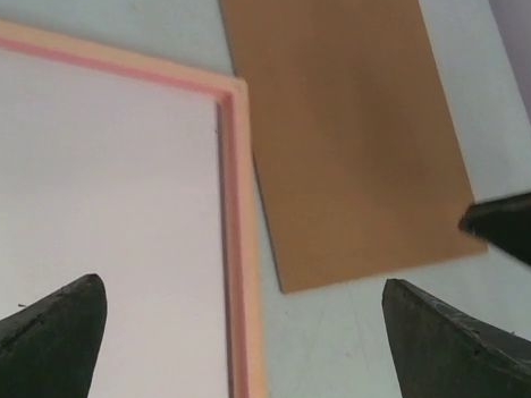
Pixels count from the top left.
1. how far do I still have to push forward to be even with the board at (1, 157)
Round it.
17 cm more.
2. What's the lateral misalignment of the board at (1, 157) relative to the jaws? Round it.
Best guess: 17 cm to the left.
